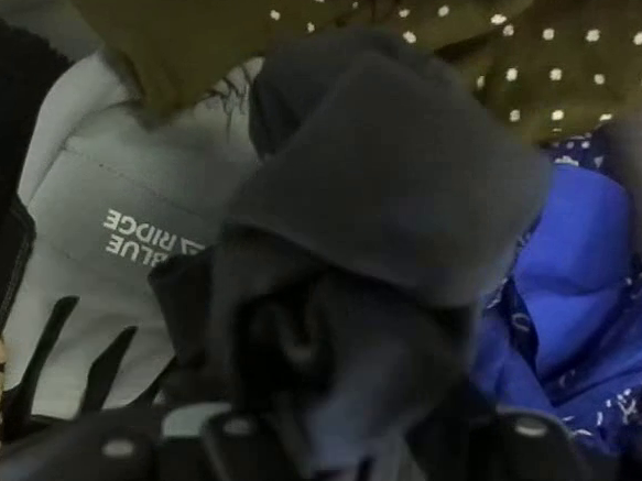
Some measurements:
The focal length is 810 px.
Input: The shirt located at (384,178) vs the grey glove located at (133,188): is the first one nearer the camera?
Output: yes
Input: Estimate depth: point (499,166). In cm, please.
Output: about 15.0 centimetres
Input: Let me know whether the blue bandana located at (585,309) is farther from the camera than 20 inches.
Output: no
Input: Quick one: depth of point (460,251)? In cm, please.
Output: about 14.4 centimetres
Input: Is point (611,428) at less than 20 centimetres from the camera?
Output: no
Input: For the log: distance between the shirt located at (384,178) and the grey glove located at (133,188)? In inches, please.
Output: about 6.6 inches
